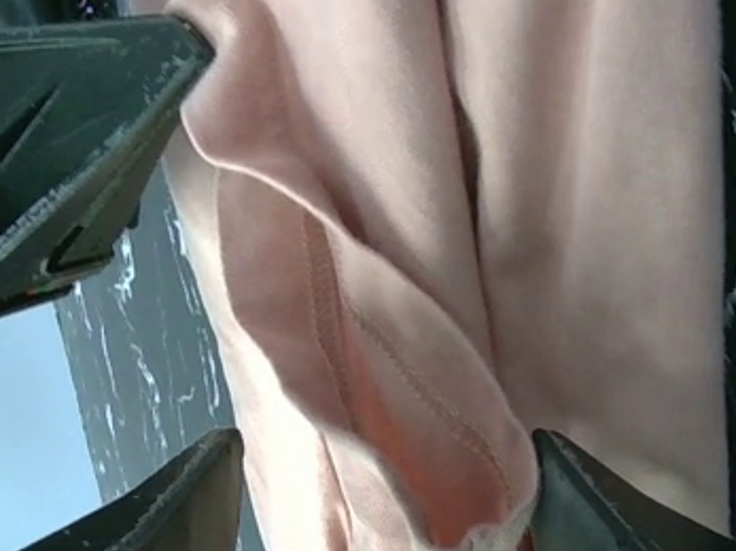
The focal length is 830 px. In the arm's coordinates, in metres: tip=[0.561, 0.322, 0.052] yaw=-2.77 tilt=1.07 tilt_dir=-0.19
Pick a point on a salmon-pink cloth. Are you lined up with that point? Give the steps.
Salmon-pink cloth: at (448, 170)
Where the gripper would land if lowered vertically: (453, 422)
Gap right in the picture ≈ -0.006 m
Gap up in the picture ≈ 0.046 m
Picture right, in the arm's axes = (cos(yaw), sin(yaw)) = (cos(-2.77), sin(-2.77)) = (-0.932, -0.363)
Picture up, in the arm's axes = (-sin(yaw), cos(yaw)) = (0.363, -0.932)
Move = gap right × picture right + gap up × picture up = -0.006 × (-0.932, -0.363) + 0.046 × (0.363, -0.932) = (0.022, -0.041) m
Target = tip + move = (0.561, 0.322) + (0.022, -0.041) = (0.583, 0.281) m
Length of the move = √(0.022² + (-0.041)²) = 0.047 m
Lined up (within 0.02 m)? 0.047 ≥ 0.02, so no
